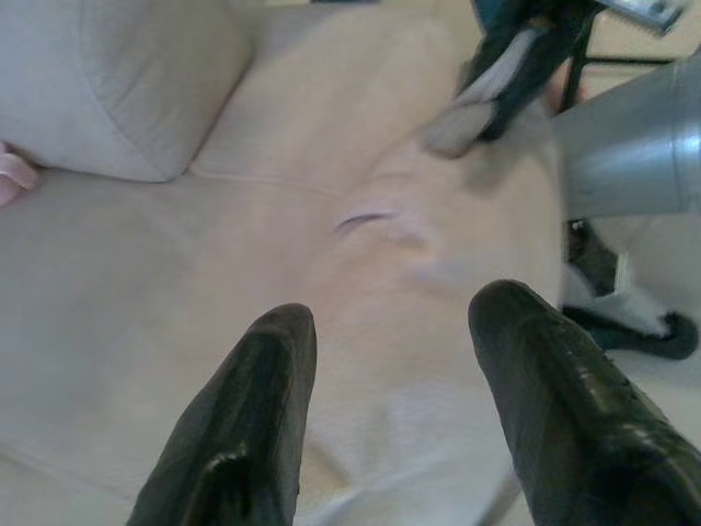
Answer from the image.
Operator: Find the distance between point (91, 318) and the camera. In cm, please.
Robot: 40.6
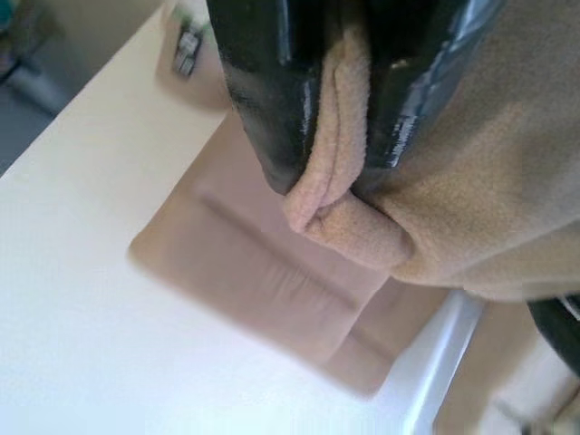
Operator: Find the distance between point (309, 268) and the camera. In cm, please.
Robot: 93.1
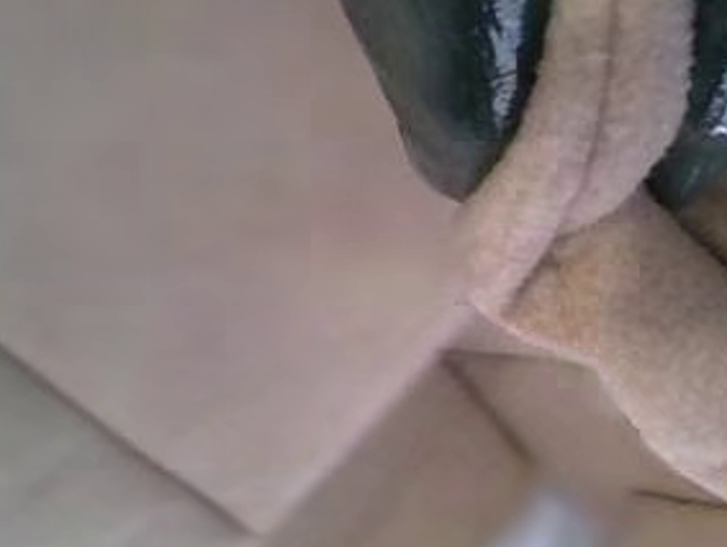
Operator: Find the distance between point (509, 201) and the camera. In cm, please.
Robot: 7.9
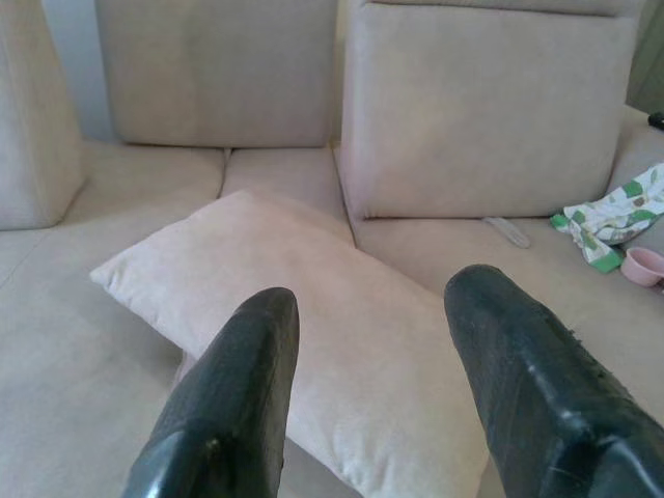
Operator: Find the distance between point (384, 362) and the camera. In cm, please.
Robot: 44.5
